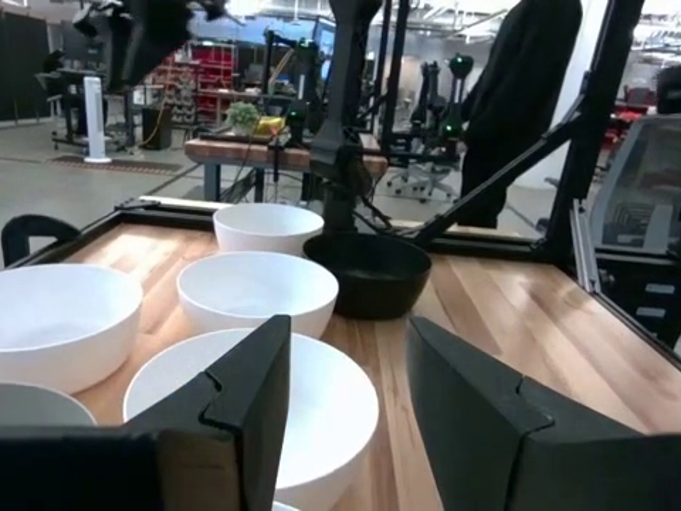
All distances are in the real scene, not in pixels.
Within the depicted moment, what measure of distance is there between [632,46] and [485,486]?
829mm

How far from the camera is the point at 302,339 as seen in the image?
362 millimetres

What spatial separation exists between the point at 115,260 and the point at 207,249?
0.13 metres

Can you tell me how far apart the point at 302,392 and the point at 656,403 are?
1.092 feet

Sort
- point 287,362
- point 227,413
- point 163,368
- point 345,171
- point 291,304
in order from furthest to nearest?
point 345,171
point 291,304
point 163,368
point 287,362
point 227,413

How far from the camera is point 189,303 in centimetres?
41.6

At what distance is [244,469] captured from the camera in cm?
6.0

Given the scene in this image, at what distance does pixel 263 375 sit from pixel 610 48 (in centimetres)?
80.8

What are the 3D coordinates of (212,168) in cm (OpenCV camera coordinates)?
(-50.8, -34.4, 178.6)

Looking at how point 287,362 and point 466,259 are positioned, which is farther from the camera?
point 466,259

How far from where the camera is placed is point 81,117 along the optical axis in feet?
16.15

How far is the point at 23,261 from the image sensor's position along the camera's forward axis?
0.54 meters

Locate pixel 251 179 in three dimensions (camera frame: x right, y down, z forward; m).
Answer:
(-0.382, -0.324, 1.948)

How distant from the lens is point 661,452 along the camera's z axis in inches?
1.62

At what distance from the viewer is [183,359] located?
0.32 meters

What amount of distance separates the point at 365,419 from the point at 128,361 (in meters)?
0.23

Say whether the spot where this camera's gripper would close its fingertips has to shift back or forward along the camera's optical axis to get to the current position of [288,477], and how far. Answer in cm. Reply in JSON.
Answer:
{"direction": "forward", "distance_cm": 18.7}

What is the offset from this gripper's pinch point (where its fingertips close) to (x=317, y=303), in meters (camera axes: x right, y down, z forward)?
(-0.030, 0.031, 0.388)

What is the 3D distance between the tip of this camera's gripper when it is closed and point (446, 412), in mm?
31

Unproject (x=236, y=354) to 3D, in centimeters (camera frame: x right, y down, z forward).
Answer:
(-1.9, 1.8, 8.2)

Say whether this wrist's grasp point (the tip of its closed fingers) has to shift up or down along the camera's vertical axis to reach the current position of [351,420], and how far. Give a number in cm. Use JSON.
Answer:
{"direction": "down", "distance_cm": 9.8}

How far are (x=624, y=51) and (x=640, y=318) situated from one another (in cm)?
44.2

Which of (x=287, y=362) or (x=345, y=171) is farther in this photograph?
(x=345, y=171)

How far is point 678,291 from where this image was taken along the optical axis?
0.81 meters

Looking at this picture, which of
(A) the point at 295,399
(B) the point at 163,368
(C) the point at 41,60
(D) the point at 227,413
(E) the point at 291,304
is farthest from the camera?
(C) the point at 41,60

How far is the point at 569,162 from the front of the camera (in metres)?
0.75

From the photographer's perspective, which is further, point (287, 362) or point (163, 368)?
point (163, 368)
